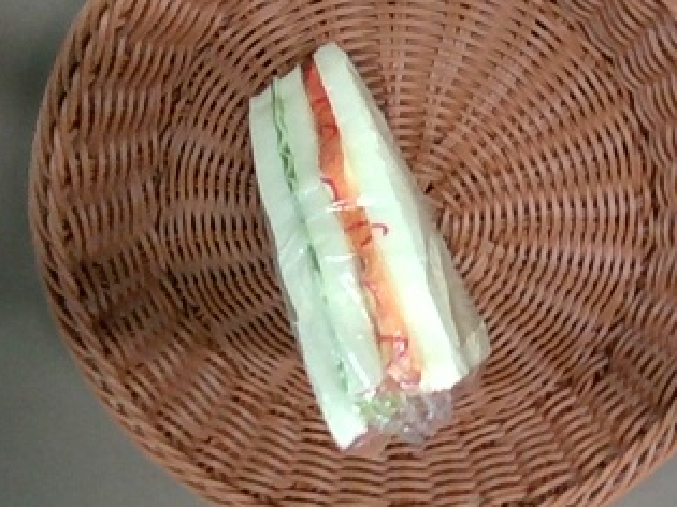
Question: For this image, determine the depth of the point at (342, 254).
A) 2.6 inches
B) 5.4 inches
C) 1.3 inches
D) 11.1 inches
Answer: D

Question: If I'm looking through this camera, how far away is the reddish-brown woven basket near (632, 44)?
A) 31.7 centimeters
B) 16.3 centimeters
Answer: A

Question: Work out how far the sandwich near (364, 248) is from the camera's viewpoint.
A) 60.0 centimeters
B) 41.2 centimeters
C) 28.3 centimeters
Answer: C

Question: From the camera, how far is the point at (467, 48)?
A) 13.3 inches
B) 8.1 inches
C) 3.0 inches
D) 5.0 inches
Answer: A

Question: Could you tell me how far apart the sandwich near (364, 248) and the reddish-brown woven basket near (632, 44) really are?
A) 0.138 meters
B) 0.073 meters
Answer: A

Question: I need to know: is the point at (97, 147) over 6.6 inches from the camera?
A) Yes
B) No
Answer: A

